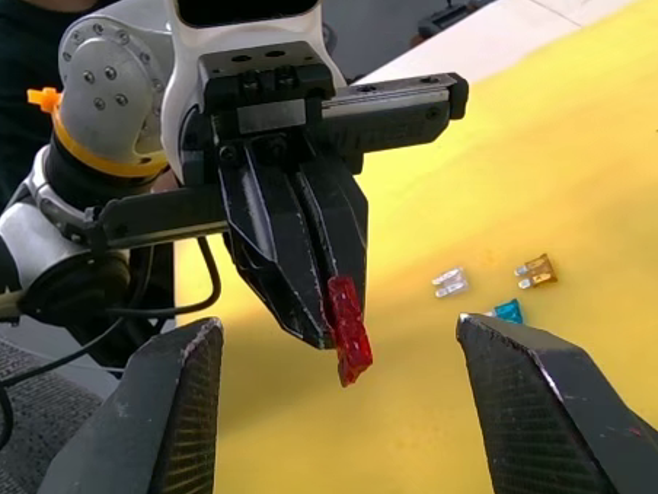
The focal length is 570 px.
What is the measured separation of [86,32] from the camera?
0.24 meters

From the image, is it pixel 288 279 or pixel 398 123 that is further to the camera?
pixel 398 123

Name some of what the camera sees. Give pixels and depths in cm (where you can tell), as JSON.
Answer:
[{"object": "red fuse", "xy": [345, 330], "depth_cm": 11.8}, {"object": "person", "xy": [57, 25]}]

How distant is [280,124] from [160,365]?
0.344 ft

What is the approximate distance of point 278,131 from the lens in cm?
16.7

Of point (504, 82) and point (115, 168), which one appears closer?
point (115, 168)

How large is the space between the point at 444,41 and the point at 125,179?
0.42m

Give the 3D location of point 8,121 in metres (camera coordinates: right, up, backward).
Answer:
(-0.510, 0.199, -0.880)

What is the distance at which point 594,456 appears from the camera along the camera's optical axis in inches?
2.40

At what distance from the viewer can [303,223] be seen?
141mm

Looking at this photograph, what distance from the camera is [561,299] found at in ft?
1.02

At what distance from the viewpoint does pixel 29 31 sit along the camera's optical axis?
2.952ft

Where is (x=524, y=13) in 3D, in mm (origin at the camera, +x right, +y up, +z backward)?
(184, 219, -562)

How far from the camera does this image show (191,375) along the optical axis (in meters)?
0.07

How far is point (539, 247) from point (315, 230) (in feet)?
0.78

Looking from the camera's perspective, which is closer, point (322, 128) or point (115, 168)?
point (322, 128)

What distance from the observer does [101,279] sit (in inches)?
12.97
